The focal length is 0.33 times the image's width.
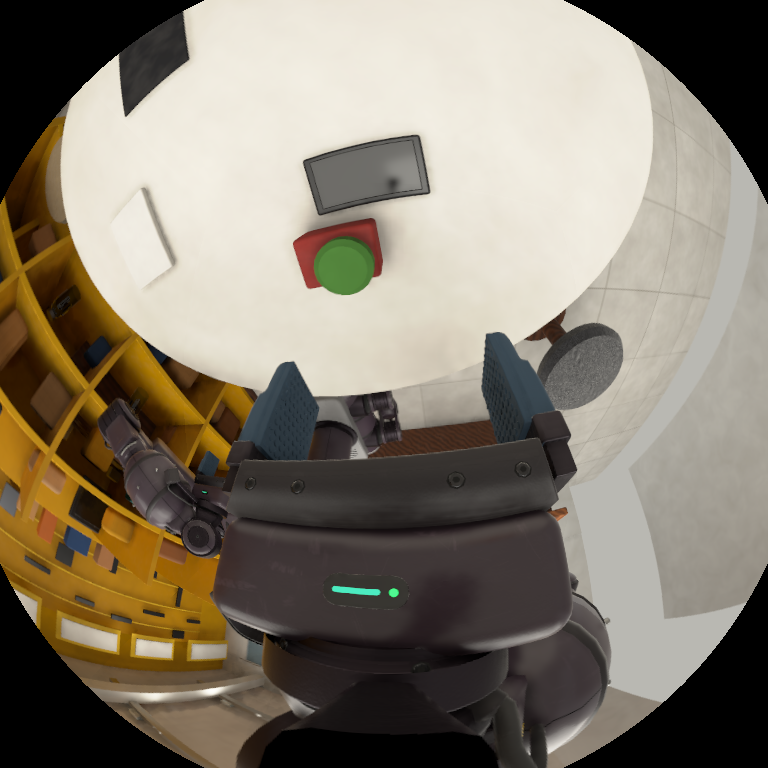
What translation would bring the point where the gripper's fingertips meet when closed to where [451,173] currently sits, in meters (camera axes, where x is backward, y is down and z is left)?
(-0.107, -0.262, -0.081)

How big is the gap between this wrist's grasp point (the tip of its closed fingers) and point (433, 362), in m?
0.34

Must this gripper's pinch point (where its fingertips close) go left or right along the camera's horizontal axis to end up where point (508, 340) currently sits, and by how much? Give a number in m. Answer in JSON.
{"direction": "right", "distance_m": 0.051}

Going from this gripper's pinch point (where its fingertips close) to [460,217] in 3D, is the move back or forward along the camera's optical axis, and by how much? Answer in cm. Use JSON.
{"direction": "forward", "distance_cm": 15.0}

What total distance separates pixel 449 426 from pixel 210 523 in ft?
5.46

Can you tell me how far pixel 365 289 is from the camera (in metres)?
0.37

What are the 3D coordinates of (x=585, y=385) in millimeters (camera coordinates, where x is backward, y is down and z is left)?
(-858, 6, -864)

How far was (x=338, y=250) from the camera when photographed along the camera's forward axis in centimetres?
24.7

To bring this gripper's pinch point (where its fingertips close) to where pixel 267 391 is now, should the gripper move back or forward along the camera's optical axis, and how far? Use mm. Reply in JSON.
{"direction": "back", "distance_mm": 21}

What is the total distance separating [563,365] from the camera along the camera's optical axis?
79.2 centimetres

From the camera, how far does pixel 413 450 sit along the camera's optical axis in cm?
171.8

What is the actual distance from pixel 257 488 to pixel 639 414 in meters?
3.42

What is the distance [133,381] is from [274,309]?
1412mm

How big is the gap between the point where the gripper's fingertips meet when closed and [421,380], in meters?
0.37

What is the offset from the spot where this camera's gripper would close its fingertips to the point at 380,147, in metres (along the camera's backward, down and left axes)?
(-0.081, -0.277, 0.008)

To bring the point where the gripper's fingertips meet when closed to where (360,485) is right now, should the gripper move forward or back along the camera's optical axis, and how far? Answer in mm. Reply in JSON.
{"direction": "back", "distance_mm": 68}

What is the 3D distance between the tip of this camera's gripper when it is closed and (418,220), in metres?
0.27

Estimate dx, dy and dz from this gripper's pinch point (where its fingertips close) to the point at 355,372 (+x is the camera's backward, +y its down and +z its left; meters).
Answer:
(-0.353, -0.017, 0.058)

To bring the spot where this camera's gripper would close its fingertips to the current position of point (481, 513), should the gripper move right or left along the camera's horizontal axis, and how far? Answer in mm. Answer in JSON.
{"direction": "right", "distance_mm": 18}

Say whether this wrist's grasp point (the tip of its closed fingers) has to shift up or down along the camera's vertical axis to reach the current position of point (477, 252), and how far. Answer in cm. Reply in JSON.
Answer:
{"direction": "up", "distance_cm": 18.3}
